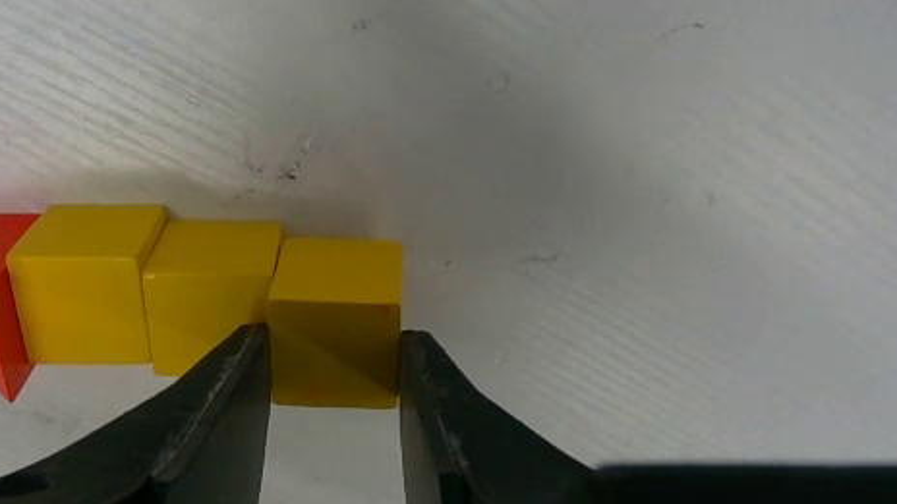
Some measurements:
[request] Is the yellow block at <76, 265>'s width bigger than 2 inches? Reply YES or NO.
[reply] NO
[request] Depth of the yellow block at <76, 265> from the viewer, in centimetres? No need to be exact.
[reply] 14 centimetres
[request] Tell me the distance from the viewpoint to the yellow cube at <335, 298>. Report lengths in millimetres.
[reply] 139 millimetres
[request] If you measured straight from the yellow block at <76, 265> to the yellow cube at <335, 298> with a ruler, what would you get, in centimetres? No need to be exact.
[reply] 5 centimetres
